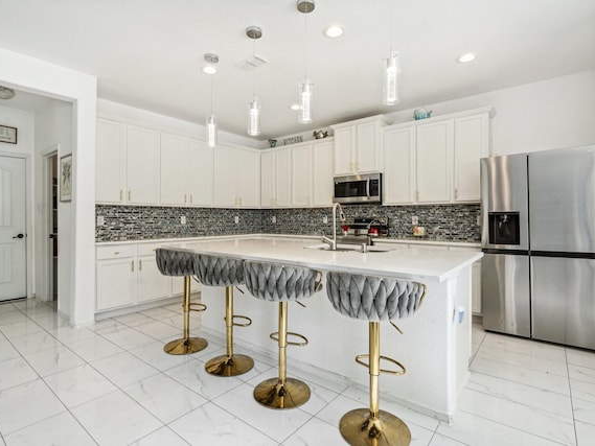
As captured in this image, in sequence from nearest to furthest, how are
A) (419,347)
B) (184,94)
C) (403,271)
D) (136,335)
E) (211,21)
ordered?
1. (403,271)
2. (419,347)
3. (211,21)
4. (136,335)
5. (184,94)

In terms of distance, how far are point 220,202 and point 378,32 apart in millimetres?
3326

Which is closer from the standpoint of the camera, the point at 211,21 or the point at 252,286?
the point at 252,286

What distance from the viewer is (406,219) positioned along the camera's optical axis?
433 cm

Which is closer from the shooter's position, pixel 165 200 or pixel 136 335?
pixel 136 335

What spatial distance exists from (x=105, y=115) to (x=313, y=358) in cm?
350

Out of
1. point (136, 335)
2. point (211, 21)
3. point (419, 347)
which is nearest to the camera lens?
point (419, 347)

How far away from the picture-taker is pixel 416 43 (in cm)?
267

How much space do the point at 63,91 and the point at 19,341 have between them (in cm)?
243

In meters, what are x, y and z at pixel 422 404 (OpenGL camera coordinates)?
(0.73, -1.06, -1.87)

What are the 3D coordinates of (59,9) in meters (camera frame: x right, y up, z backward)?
(-1.69, 1.51, -2.24)

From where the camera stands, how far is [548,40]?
2.67 metres

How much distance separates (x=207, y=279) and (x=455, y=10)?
2.60 m

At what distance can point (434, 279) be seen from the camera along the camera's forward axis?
4.70ft

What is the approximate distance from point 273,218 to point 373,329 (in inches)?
173

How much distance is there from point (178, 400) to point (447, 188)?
11.3 feet

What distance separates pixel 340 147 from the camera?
4.59m

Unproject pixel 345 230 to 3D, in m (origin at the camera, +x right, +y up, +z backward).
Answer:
(0.68, -0.10, -4.50)

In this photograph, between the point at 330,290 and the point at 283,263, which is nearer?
the point at 330,290

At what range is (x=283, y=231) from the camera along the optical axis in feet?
18.8

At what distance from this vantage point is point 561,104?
341 cm

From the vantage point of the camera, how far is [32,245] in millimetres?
4496

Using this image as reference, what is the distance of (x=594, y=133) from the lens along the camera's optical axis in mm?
3264
